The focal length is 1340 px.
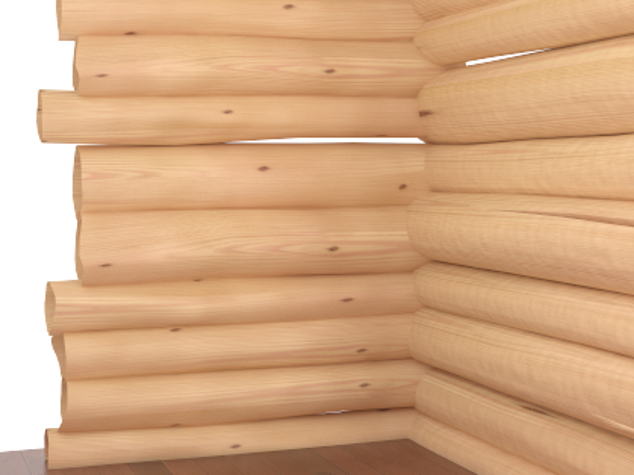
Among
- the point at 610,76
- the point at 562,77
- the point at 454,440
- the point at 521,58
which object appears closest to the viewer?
the point at 610,76

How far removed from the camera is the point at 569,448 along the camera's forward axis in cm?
691

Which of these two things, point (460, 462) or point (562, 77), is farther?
point (460, 462)

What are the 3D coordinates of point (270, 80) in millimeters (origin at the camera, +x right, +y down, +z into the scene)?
(-296, -997, 8546)

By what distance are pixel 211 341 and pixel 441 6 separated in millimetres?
2568

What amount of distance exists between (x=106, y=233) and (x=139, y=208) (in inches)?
11.3

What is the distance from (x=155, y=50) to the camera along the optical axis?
27.3 ft

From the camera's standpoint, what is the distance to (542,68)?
23.5 ft

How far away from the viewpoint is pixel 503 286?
7.66 m

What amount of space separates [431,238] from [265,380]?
55.7 inches

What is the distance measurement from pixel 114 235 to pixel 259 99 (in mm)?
1268

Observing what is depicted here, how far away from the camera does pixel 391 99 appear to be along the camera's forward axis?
29.1 feet

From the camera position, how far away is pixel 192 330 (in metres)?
8.57

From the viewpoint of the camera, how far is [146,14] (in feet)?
27.3

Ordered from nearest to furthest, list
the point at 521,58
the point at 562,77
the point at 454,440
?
the point at 562,77
the point at 521,58
the point at 454,440

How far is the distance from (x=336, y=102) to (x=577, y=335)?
8.87 feet

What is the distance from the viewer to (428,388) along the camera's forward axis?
8.80m

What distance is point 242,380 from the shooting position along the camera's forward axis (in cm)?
864

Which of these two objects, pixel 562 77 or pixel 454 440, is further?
pixel 454 440

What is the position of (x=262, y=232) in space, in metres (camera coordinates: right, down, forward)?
(-0.34, -0.04, 8.55)

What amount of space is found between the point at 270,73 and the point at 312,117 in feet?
1.38

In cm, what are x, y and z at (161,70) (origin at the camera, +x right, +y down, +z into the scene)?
(-96, -103, 831)
